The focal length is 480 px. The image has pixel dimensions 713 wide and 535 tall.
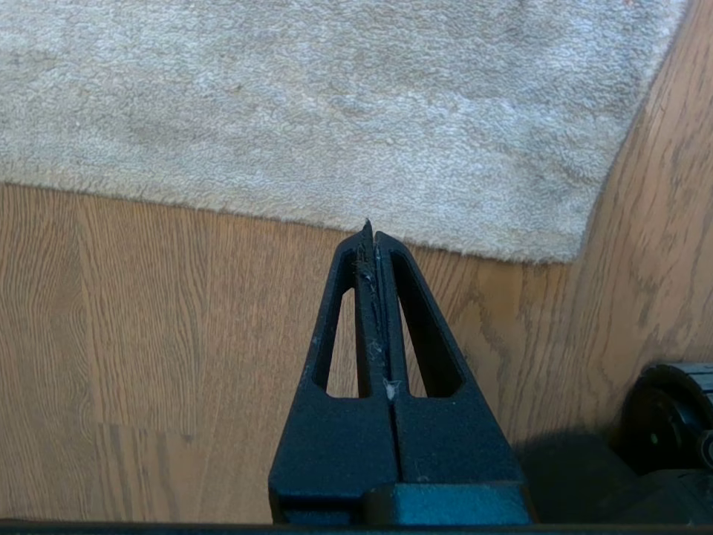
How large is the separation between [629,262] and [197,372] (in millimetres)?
466

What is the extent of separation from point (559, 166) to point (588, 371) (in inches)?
9.78

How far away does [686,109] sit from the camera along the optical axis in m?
0.44

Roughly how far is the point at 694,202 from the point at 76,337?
0.64 metres

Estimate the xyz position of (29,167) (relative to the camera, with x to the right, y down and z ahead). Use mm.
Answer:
(-303, -93, 431)

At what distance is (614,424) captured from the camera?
568 mm

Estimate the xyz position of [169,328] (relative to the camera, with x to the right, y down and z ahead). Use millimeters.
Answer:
(-201, 66, 509)

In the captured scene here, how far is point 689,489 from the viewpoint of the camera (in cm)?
35.4

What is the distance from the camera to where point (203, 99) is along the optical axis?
0.41 meters

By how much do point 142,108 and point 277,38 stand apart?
132 mm

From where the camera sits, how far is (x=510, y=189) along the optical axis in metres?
0.42

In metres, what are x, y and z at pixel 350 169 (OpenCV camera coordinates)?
(-0.006, -0.087, 0.436)

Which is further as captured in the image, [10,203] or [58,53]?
[10,203]

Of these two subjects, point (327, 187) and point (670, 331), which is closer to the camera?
point (327, 187)

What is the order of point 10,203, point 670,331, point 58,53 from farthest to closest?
point 670,331 → point 10,203 → point 58,53

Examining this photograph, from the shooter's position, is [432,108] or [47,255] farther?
[47,255]

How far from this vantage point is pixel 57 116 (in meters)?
0.41

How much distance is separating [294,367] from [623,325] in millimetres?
351

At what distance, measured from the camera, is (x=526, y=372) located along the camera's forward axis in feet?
1.77

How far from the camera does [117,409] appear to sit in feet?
1.81

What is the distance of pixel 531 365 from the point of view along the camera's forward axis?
53.5 cm

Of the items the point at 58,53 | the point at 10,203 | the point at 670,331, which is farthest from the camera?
the point at 670,331

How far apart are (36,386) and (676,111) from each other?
71.5 centimetres
